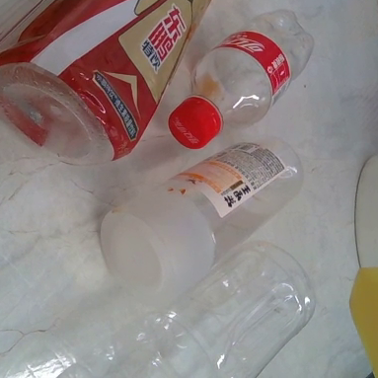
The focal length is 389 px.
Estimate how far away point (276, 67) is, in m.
0.27
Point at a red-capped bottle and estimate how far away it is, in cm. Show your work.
Location: (244, 77)
Endpoints: (212, 48), (264, 114)
Apparent size = √((264 − 212)² + (114 − 48)²) = 84 px
Physical size ≈ 5.7 cm
Depth = focal length × physical size / apparent size = 389 × 5.7 / 84 = 26.4 cm
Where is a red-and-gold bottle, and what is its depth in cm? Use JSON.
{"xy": [112, 52], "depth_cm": 16.4}
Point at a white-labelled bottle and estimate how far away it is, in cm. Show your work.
Location: (199, 211)
Endpoints: (179, 173), (226, 252)
Apparent size = √((226 − 179)² + (252 − 173)²) = 92 px
Physical size ≈ 5.2 cm
Depth = focal length × physical size / apparent size = 389 × 5.2 / 92 = 22.0 cm
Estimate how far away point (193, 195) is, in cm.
21.2
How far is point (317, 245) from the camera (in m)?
0.41
